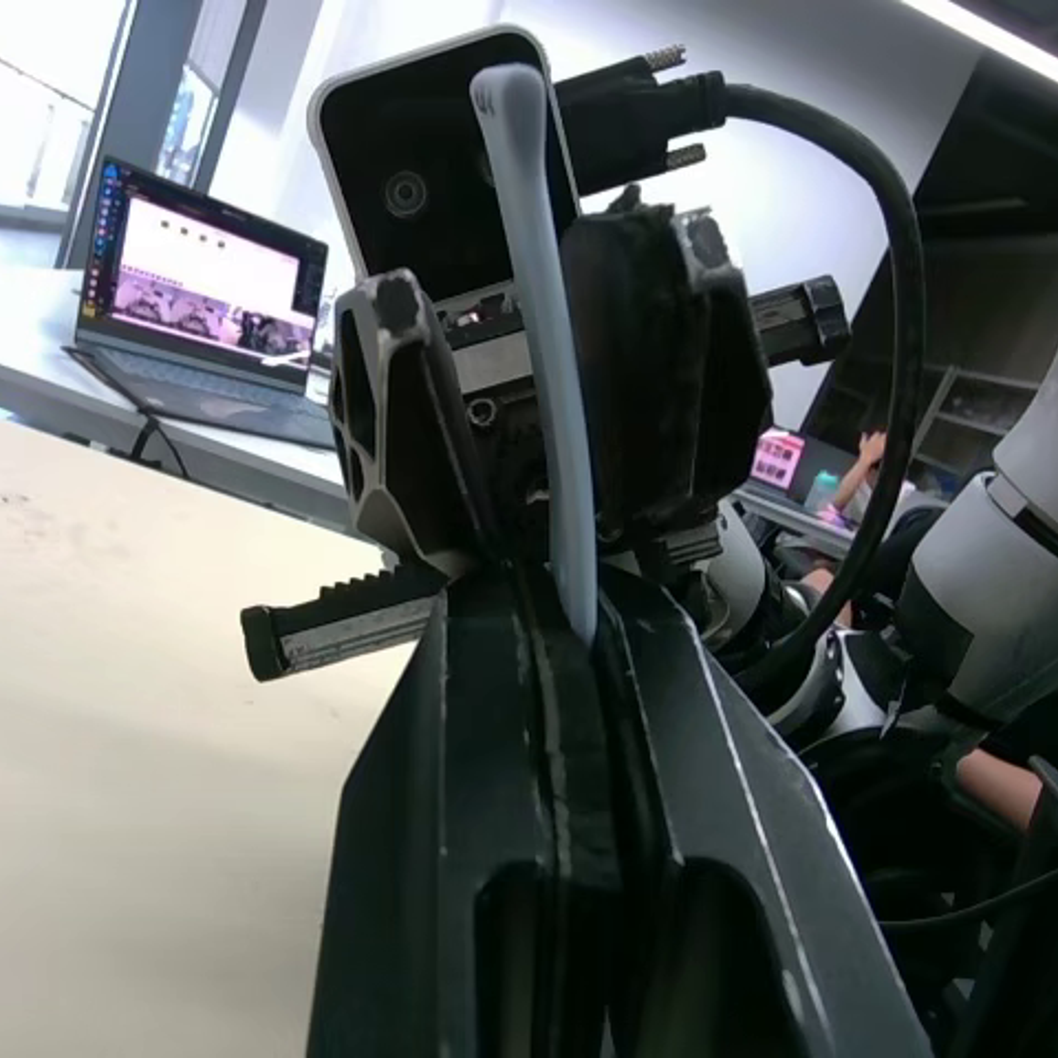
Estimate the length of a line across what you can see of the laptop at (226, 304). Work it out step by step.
True size ~ 28.7 cm
Edge pixels: (85, 279), (315, 321)
Apparent size = sqrt((315 - 85)**2 + (321 - 279)**2) = 234 px
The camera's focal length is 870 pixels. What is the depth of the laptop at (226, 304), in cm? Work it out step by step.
Depth = focal length * true size / apparent size = 870 * 28.7 / 234 = 106.7 cm
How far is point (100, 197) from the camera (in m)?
0.97
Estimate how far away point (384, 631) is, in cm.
14.0
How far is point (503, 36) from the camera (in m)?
0.16
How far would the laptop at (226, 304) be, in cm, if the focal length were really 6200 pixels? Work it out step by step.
Depth = focal length * true size / apparent size = 6200 * 28.7 / 234 = 760.4 cm
